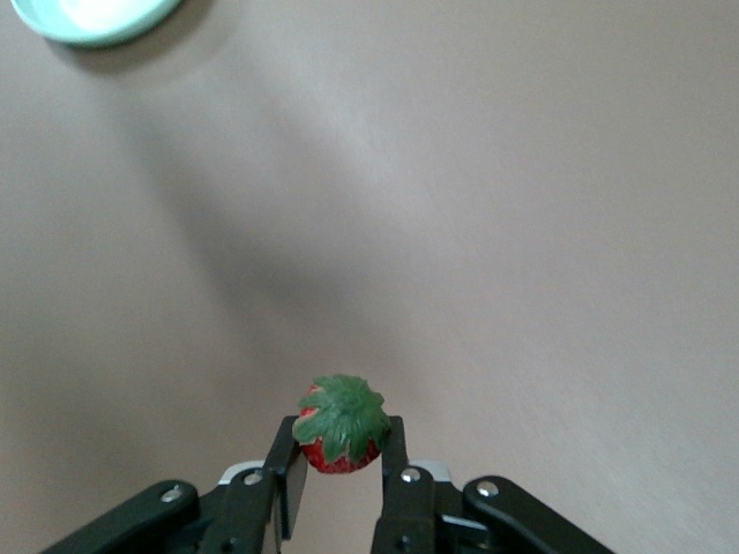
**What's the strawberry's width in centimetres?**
3.1 cm

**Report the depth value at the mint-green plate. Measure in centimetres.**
39.3 cm

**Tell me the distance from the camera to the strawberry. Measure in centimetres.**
13.8 cm

